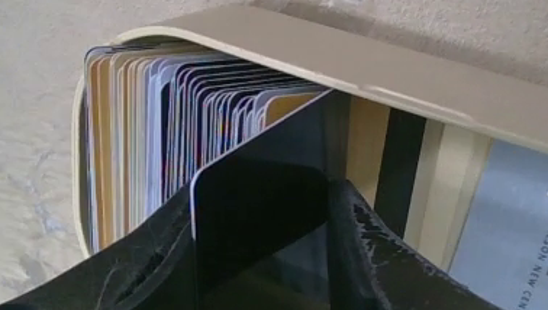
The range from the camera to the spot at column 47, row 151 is 25.9 cm.
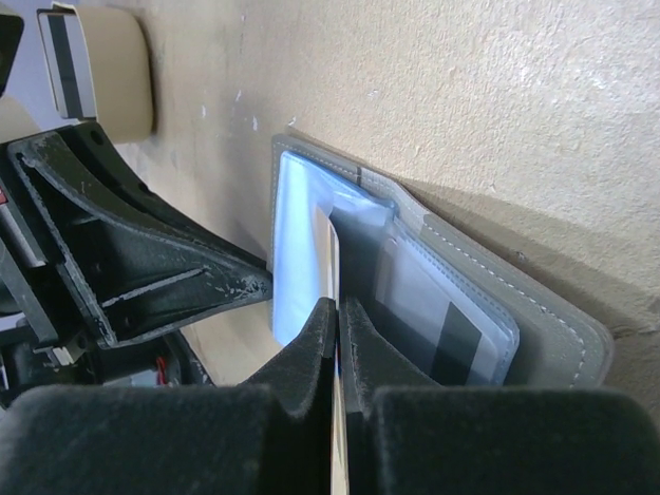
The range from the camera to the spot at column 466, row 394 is 3.3 cm.
